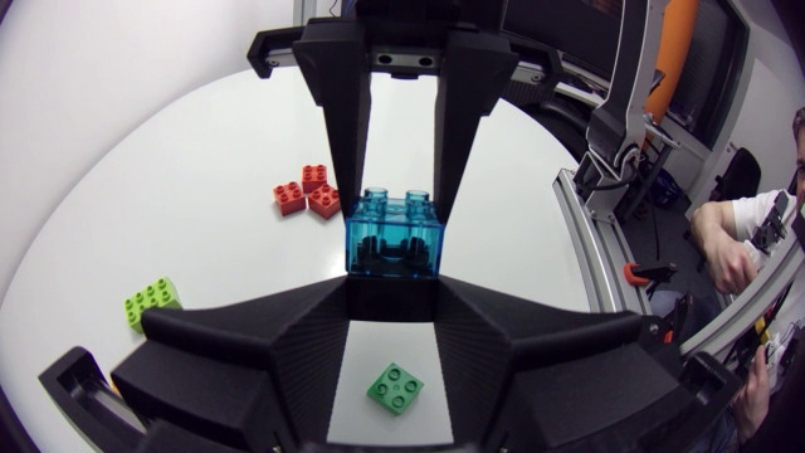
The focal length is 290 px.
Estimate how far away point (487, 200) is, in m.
0.385
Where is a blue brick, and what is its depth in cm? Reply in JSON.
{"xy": [395, 237], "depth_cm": 9.5}
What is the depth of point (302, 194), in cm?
32.4
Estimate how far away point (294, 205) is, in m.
0.322
